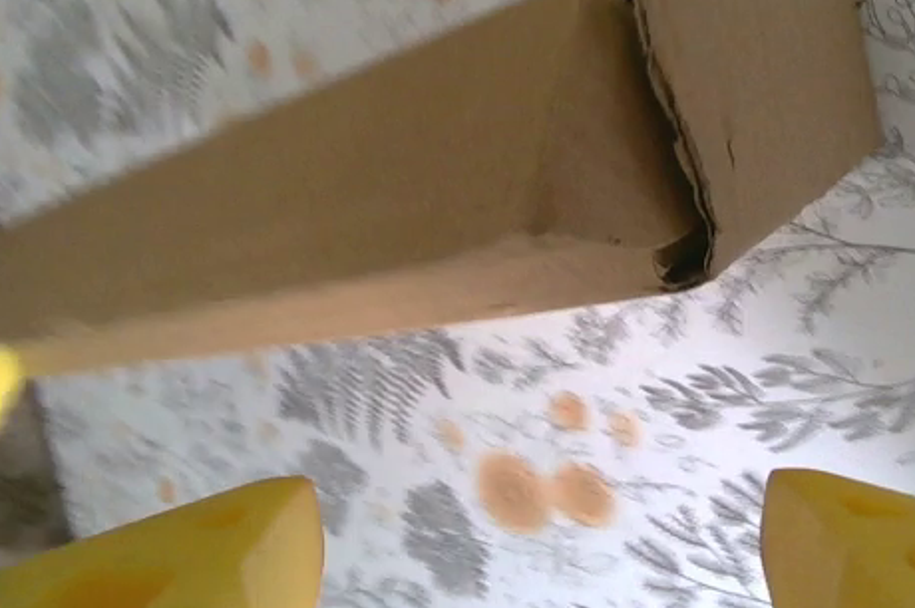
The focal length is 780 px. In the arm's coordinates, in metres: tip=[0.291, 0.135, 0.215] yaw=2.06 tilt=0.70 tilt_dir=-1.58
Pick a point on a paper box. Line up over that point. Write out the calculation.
Paper box: pixel (388, 187)
Where the gripper would land: (903, 255)
Offset right in the image ≈ -0.043 m
Offset up in the image ≈ 0.036 m
Image right, in the arm's axes = (cos(yaw), sin(yaw)) = (cos(2.06), sin(2.06)) = (-0.470, 0.883)
Image up, in the arm's axes = (-sin(yaw), cos(yaw)) = (-0.883, -0.470)
Move = offset right × image right + offset up × image up = -0.043 × (-0.470, 0.883) + 0.036 × (-0.883, -0.470) = (-0.012, -0.055) m
Target = tip + move = (0.291, 0.135) + (-0.012, -0.055) = (0.279, 0.080) m
Distance to move = √((-0.012)² + (-0.055)²) = 0.056 m
Lined up before moving (within 0.02 m)? 0.056 ≥ 0.02, so no
